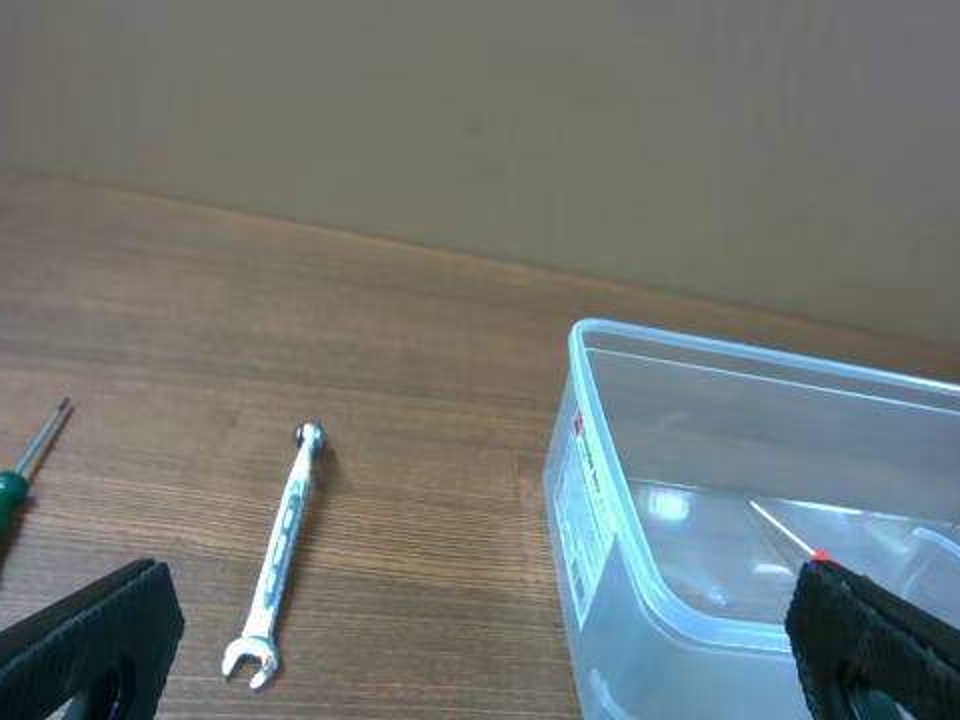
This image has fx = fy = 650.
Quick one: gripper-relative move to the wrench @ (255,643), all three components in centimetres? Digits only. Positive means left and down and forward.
(8.9, 13.3, 10.3)
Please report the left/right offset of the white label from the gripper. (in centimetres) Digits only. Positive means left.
-3.9
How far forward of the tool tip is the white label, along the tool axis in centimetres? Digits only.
14.7
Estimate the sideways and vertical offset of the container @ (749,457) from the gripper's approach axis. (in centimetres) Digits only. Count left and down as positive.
(-15.2, 14.5)
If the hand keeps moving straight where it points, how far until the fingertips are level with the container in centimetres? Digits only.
24.6
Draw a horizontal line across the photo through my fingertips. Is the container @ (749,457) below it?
no
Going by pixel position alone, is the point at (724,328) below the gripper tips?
no
